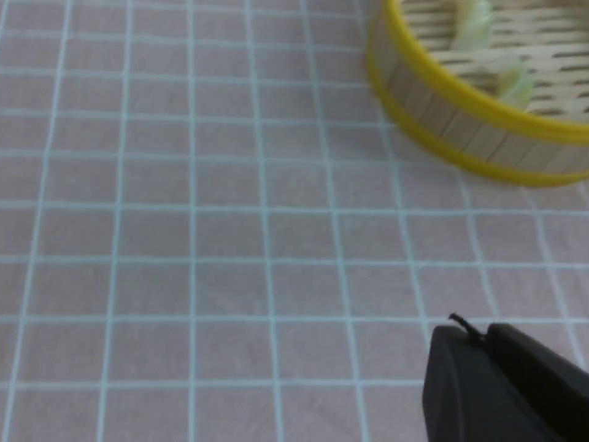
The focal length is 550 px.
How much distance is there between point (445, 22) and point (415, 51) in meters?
0.093

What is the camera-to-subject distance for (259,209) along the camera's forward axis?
0.377 m

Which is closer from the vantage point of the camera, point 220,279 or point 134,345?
point 134,345

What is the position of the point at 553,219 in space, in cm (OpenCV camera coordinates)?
(18.5, -0.1, 41.1)

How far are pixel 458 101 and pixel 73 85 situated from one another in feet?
0.899

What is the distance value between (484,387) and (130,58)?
0.397m

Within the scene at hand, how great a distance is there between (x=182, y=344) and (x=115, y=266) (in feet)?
0.217

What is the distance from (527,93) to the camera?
1.319ft

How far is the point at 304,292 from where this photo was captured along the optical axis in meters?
0.352

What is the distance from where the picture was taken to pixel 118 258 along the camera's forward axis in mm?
343

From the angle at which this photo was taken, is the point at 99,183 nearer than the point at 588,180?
Yes

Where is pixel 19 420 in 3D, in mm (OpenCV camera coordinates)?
(-147, 107, 289)

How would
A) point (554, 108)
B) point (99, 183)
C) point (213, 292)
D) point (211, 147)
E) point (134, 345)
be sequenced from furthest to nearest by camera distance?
point (554, 108) > point (211, 147) > point (99, 183) > point (213, 292) > point (134, 345)

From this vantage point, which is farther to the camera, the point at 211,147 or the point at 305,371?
the point at 211,147

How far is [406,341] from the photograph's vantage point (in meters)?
0.348

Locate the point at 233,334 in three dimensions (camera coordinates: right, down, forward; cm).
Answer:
(-3.7, 6.8, 33.1)

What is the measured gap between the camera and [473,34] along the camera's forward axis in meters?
0.436

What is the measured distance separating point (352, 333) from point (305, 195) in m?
0.102

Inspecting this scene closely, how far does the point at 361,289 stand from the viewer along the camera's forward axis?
1.181 feet

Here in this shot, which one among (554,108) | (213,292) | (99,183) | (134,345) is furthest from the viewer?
(554,108)

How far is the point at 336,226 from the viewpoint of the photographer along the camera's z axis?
1.247 feet

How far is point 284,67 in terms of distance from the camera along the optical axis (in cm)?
44.5

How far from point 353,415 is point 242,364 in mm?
70
